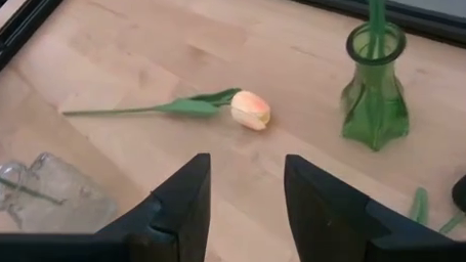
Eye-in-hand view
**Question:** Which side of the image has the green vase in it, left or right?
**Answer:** right

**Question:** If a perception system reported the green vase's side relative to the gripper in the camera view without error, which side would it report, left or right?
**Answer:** right

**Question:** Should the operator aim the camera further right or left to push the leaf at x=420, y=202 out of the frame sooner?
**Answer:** left

